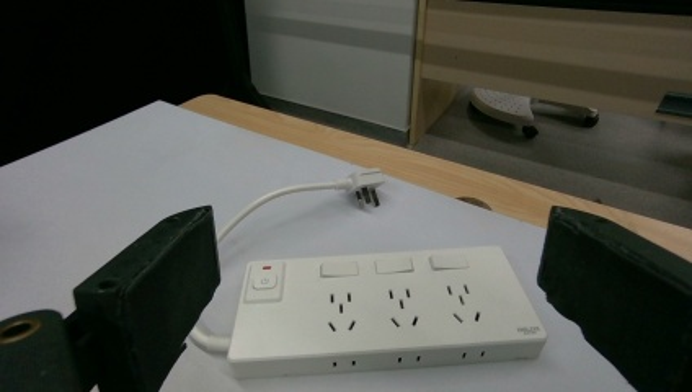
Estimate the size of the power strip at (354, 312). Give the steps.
Real size ≈ 20.9 cm
Edges: (236, 321), (528, 301)
Size in the image = √((528 − 236)² + (321 − 301)²) = 293 px
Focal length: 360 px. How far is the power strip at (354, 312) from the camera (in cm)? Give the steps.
Depth = focal length × real size / size in the image = 360 × 20.9 / 293 = 25.7 cm
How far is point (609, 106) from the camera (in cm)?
118.4
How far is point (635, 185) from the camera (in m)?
1.406
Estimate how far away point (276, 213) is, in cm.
37.9
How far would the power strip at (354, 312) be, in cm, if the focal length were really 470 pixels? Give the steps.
Depth = focal length × real size / size in the image = 470 × 20.9 / 293 = 33.5 cm
